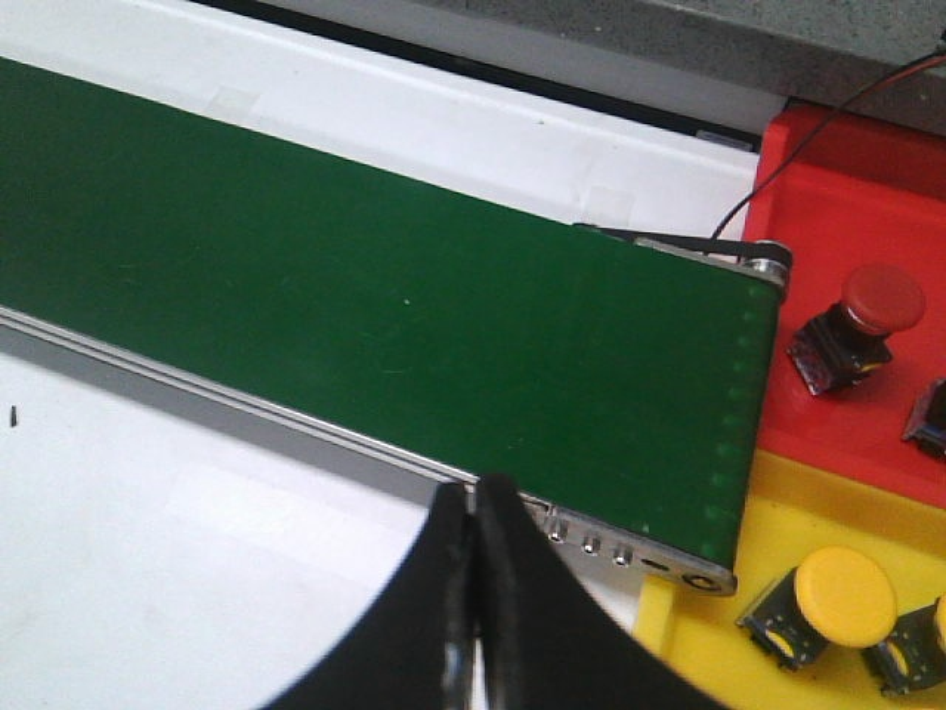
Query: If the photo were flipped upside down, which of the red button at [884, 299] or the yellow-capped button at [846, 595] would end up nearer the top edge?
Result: the yellow-capped button
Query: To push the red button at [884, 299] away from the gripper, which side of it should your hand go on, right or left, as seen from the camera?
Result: left
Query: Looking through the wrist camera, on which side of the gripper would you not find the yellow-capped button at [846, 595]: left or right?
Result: left
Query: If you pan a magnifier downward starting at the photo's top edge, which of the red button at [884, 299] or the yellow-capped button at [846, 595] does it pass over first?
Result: the red button
